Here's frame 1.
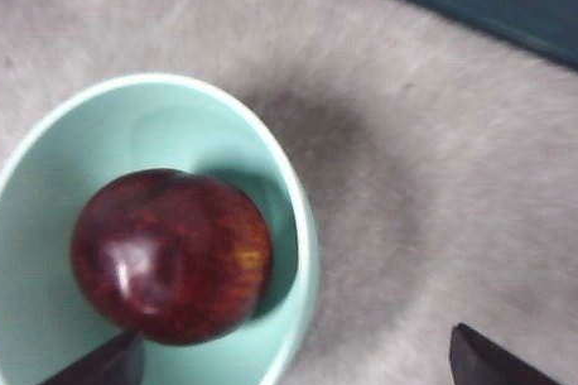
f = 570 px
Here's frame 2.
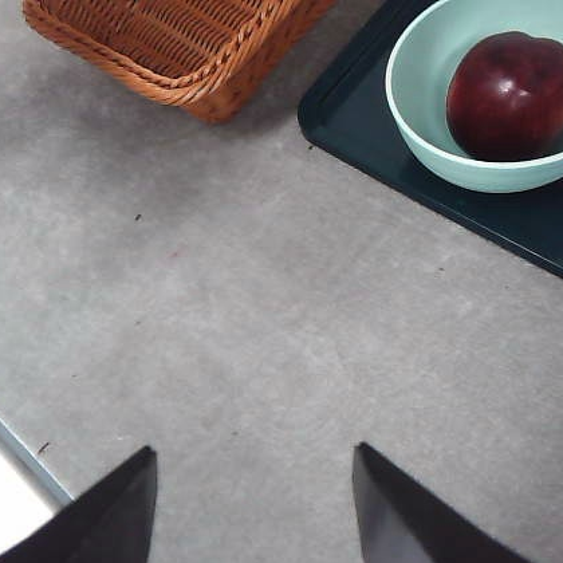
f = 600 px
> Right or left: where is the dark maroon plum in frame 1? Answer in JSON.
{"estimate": "left"}
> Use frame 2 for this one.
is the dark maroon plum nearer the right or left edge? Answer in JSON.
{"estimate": "right"}
